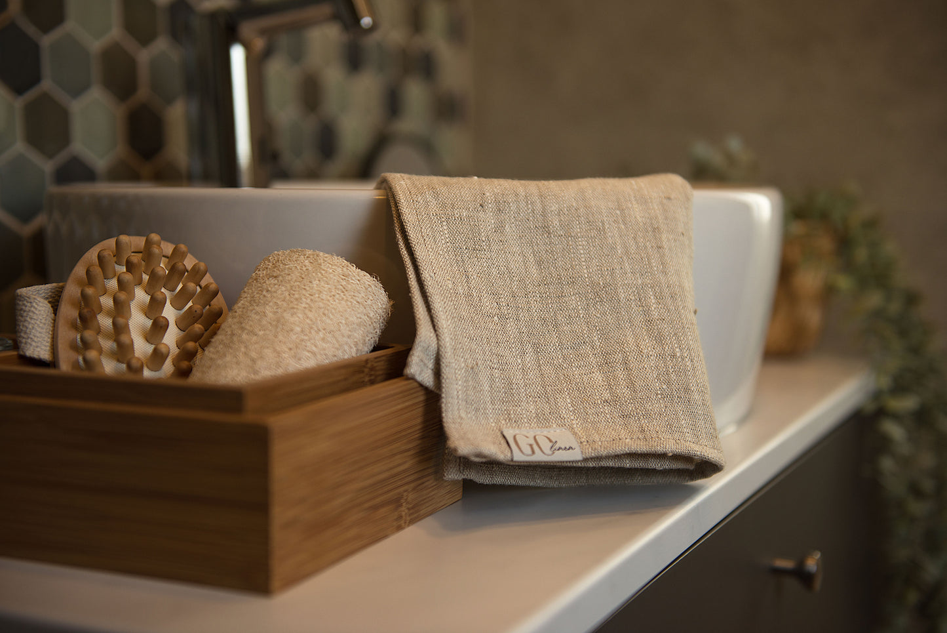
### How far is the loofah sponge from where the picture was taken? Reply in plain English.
Looks like 66.3 centimetres.

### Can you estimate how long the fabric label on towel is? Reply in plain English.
Looks like 4.1 centimetres.

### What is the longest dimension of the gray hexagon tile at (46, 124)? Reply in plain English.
Approximately 5.1 centimetres.

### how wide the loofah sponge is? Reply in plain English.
Around 6.2 centimetres, I'd say.

